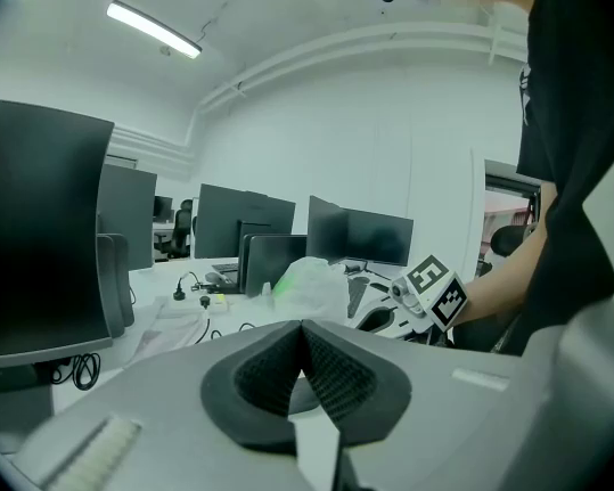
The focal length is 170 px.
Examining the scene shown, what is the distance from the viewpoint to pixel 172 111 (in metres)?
1.806

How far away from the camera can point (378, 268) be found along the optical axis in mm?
1314

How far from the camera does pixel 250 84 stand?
176.3 cm

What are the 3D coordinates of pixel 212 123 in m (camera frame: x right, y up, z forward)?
(-1.778, 2.287, 2.547)

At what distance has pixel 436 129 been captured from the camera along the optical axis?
1.067 metres

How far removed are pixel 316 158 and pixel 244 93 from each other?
1720mm

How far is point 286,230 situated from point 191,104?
3.048 meters

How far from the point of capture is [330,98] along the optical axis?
58.78 inches

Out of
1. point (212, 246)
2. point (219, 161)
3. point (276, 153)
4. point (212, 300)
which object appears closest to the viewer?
point (212, 300)

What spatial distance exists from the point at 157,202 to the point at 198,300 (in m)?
2.964

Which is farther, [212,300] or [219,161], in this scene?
[219,161]

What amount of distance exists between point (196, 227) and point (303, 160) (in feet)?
4.595

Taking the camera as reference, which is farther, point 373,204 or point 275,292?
point 373,204

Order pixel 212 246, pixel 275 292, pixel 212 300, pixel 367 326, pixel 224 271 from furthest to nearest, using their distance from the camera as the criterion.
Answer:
pixel 224 271 > pixel 212 246 > pixel 275 292 > pixel 212 300 > pixel 367 326

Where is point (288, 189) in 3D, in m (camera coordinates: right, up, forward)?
(-0.195, 0.600, 1.781)

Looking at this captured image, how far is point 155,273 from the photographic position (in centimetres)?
64.6

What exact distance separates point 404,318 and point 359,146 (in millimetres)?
1593

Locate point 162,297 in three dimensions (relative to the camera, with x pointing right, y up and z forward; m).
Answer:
(-0.429, -0.162, 0.413)

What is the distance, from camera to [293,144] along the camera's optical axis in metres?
1.735

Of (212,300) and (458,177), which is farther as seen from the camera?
(458,177)

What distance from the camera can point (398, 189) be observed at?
50.23 inches

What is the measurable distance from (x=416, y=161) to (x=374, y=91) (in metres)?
0.861

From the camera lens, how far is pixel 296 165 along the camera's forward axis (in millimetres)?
1724
